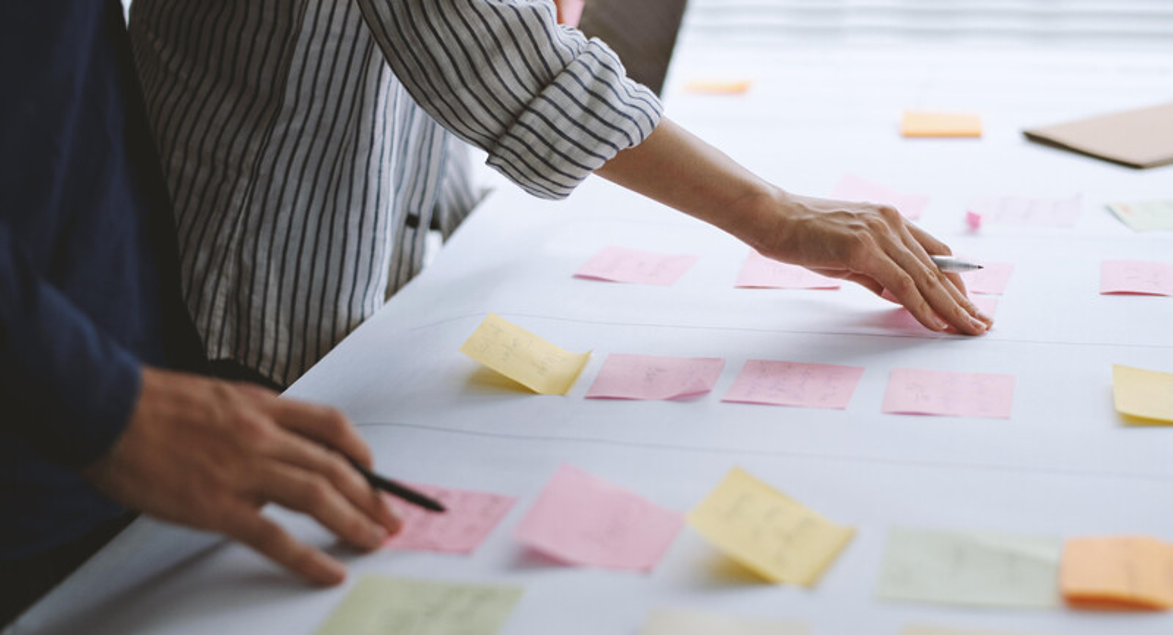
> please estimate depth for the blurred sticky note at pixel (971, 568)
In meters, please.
roughly 0.761 m
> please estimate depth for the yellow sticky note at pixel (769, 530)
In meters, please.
roughly 0.793 m
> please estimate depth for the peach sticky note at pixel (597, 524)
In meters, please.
roughly 0.810 m
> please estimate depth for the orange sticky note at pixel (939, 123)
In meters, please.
roughly 1.417 m
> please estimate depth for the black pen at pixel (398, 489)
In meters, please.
roughly 0.809 m
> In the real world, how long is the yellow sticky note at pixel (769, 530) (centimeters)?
roughly 6.8 cm
